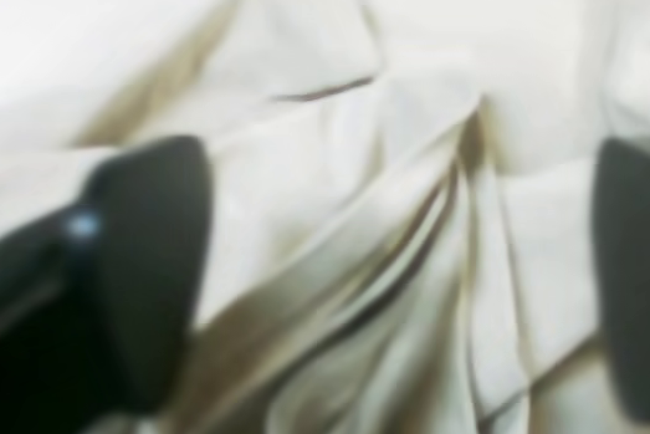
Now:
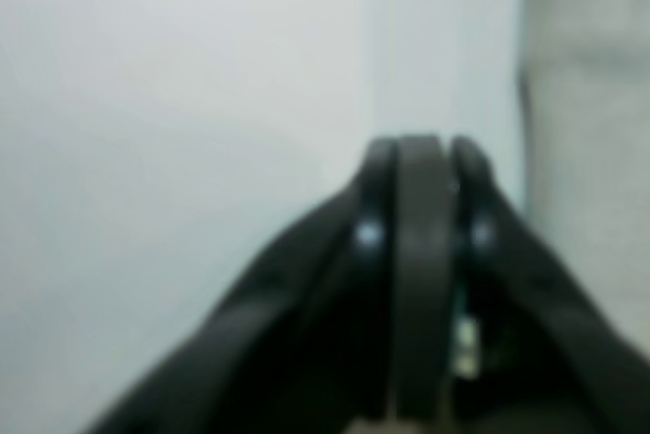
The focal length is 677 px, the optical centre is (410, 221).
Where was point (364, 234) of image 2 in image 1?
moved
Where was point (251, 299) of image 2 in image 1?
on the gripper
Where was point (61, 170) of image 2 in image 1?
out of view
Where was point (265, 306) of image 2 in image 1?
on the gripper
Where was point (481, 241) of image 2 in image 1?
on the gripper
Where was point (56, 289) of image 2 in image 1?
out of view
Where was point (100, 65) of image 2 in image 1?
out of view
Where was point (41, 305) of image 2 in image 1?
out of view
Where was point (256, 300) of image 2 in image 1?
on the gripper
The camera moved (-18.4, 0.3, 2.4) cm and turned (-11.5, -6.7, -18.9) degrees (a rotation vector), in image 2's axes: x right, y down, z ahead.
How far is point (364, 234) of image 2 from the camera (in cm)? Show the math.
In image 1: it moved, so can't triangulate
Depth ≈ 9.7 cm
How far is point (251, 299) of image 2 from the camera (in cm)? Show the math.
In image 1: it moves with the camera, so can't triangulate
Depth ≈ 8.3 cm
